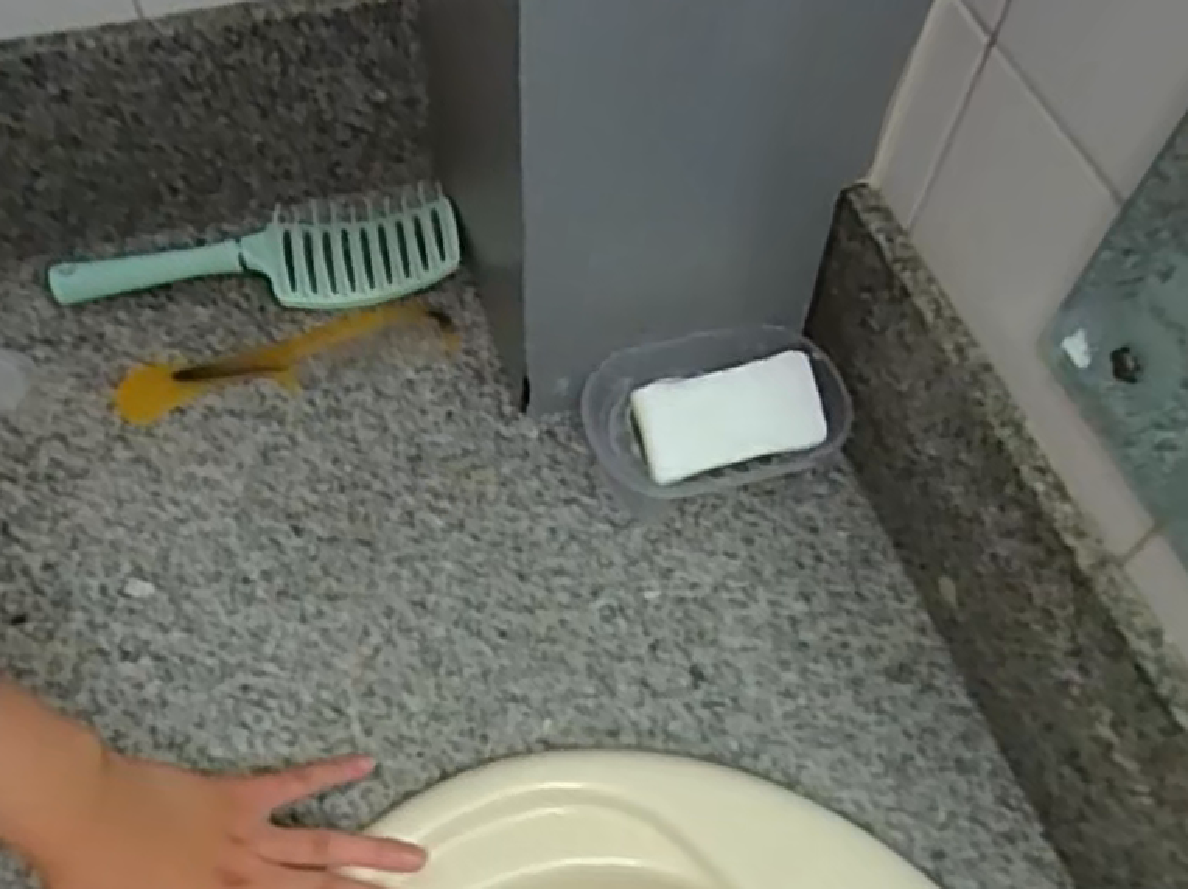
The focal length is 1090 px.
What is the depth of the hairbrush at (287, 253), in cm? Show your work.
Opposite edges: (55, 299), (459, 229)
True size parallel to the image plane ≈ 26.9 cm
Size in the image = √((459 - 55)² + (299 - 229)²) = 410 px
Depth = focal length × true size / size in the image = 1090 × 26.9 / 410 = 71.5 cm
